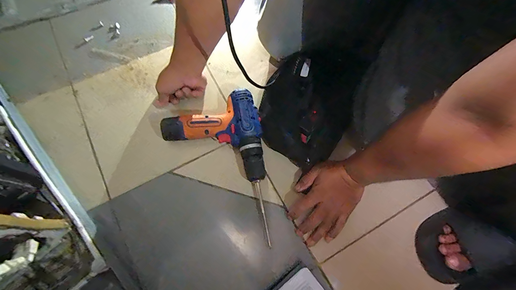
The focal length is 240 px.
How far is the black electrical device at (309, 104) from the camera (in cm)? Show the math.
Edge pixels: (334, 55), (295, 165)
True size ≈ 24.7 cm
Size in the image = √((334 - 295)² + (165 - 55)²) = 117 px
Depth = focal length × true size / size in the image = 240 × 24.7 / 117 = 50.7 cm
